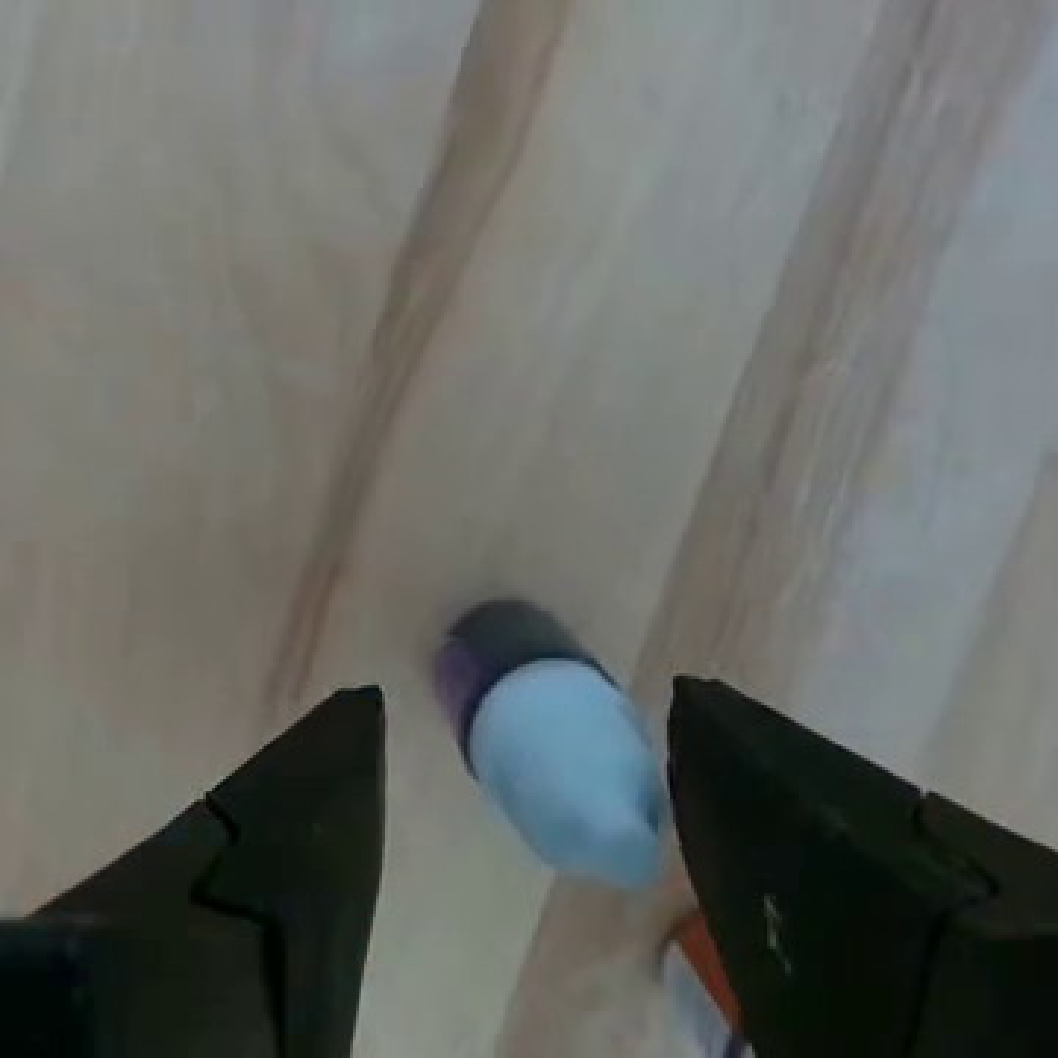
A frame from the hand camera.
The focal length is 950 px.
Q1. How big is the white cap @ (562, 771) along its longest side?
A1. 1.0 inches

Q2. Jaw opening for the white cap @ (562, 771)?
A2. 0.6 inches

